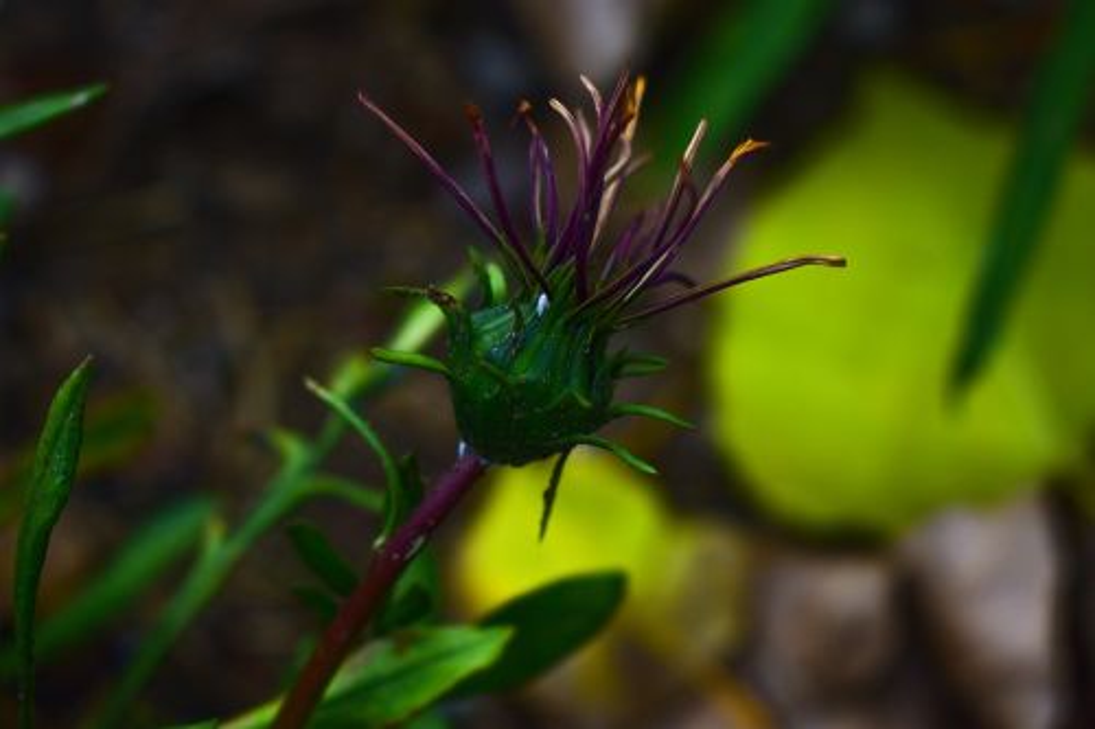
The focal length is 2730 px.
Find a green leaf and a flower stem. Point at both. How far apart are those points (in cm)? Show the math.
Green leaf: pixel (44, 517), depth ≈ 20.1 cm
Flower stem: pixel (375, 589), depth ≈ 19.7 cm
Offset across the image ≈ 2.5 cm
Depth offset = 20.1 - 19.7 = 0.4 cm
Distance = √(offset across the image² + depth offset²) = √(2.5² + 0.4²) = 2.5 cm
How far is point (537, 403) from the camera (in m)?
0.190
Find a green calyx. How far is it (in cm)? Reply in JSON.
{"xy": [533, 377], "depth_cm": 19.0}
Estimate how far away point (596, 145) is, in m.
0.189
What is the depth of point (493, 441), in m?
0.191
